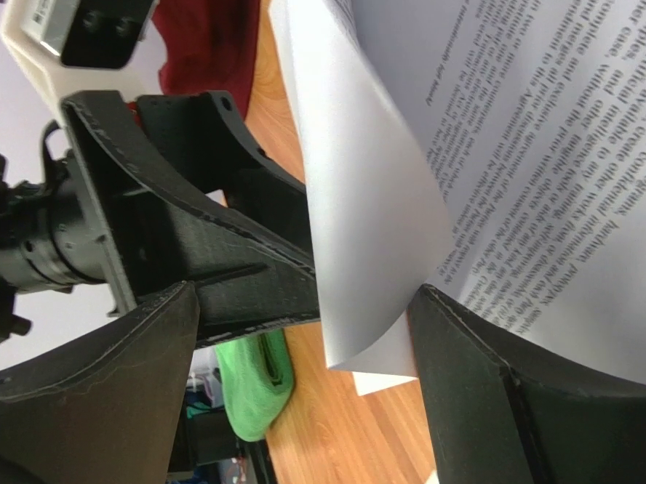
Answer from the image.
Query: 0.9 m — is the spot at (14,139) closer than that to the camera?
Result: yep
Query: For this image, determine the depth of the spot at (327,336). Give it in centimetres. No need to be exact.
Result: approx. 14 cm
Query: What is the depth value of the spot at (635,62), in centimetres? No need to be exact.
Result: approx. 11 cm
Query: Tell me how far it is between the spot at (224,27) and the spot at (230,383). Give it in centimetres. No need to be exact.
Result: approx. 34 cm
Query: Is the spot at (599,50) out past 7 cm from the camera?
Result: yep
